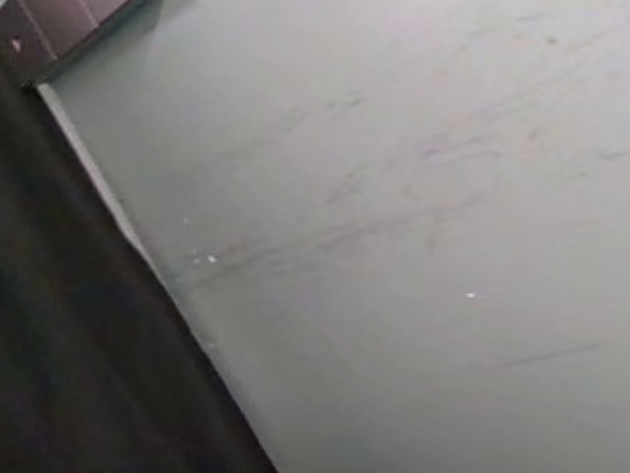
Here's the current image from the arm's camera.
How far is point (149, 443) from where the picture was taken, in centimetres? It's roughly 98.6 centimetres from the lens.
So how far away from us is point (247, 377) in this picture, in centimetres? The camera is 99.9 centimetres from point (247, 377).
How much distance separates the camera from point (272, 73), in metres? 0.781 metres, roughly.
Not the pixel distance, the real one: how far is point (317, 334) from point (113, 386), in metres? I'd say 0.295 metres.
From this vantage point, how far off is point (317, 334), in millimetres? 900 millimetres, roughly.
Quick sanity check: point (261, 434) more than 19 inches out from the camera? yep
